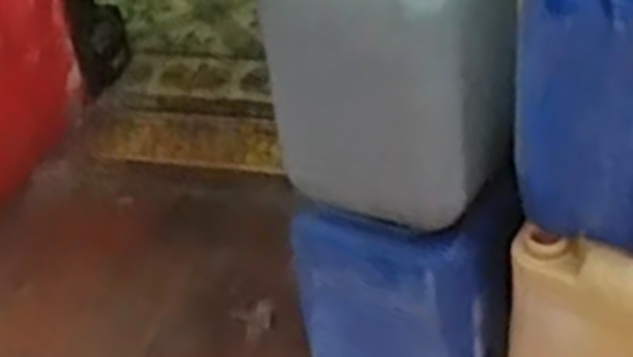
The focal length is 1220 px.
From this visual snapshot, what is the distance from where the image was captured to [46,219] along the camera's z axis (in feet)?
8.042

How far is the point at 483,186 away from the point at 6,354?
96.6 cm

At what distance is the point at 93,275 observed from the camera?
230.7cm

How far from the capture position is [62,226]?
243.2 cm

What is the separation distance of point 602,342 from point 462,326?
0.671 ft

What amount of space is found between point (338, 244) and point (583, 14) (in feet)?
1.691

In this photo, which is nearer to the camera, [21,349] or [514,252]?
[514,252]

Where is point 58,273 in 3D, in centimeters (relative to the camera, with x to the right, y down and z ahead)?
(-49.0, 18.1, 231.3)

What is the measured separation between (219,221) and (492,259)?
0.838m

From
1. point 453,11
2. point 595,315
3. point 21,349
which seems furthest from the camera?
point 21,349

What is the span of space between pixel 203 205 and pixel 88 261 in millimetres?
251

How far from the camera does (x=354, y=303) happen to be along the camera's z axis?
174.1 cm

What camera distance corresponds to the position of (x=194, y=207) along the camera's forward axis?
2.406 metres

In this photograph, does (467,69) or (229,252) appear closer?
(467,69)

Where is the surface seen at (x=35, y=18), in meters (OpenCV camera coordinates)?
(-0.577, -0.329, 2.497)

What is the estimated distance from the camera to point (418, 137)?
1538 millimetres

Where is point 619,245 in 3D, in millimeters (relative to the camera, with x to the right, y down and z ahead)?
(370, 82, 1500)

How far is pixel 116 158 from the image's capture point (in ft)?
8.352

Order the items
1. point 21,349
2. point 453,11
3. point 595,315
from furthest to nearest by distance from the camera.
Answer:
point 21,349 > point 595,315 > point 453,11

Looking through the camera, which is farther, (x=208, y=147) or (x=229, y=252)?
(x=208, y=147)

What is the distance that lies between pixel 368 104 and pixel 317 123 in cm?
9.2

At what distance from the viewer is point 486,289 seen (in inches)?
65.38

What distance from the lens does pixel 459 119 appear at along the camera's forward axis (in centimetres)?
150.5
